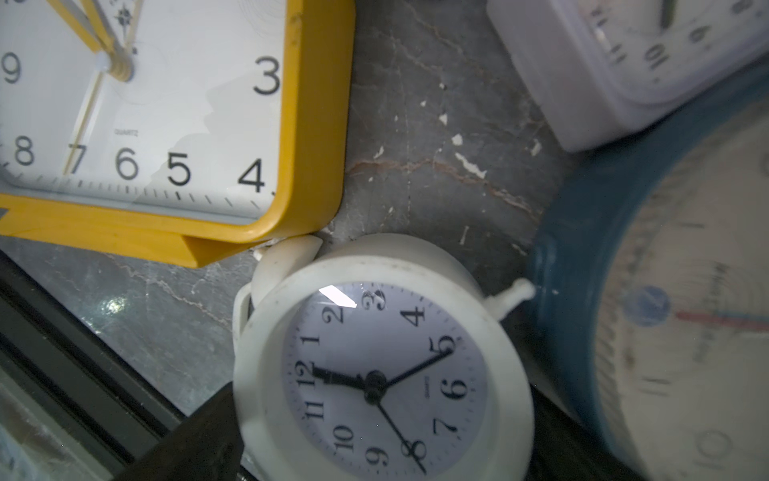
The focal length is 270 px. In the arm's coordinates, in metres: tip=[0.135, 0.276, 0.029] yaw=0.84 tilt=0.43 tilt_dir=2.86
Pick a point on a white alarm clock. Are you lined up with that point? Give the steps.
White alarm clock: pixel (383, 385)
Spot straight below the gripper: (378, 392)
Gap right in the picture ≈ 0.004 m
Gap up in the picture ≈ 0.010 m
Picture right, in the arm's axes = (cos(yaw), sin(yaw)) = (cos(0.84), sin(0.84)) = (0.667, 0.745)
Picture up, in the arm's axes = (-sin(yaw), cos(yaw)) = (-0.745, 0.667)
Move = gap right × picture right + gap up × picture up = 0.004 × (0.667, 0.745) + 0.010 × (-0.745, 0.667) = (-0.005, 0.010) m
New position = tip + move = (0.135, 0.276) + (-0.005, 0.010) = (0.130, 0.286) m
Length of the move = √((-0.005)² + 0.010²) = 0.011 m
Lined up (within 0.02 m)? 0.011 < 0.02, so yes
